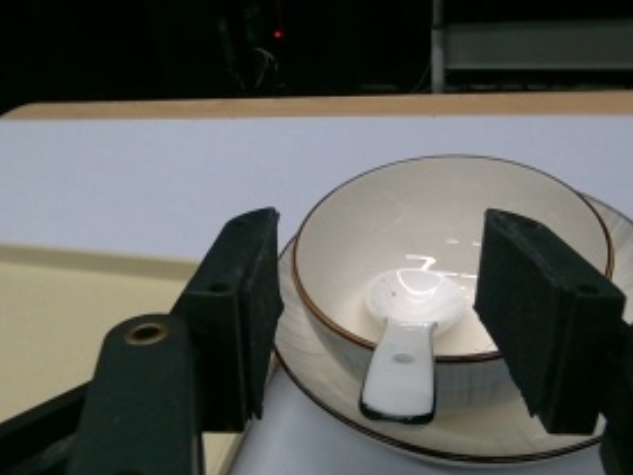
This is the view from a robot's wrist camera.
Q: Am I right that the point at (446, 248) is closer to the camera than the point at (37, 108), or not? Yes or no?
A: yes
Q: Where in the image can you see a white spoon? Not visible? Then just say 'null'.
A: (404, 356)
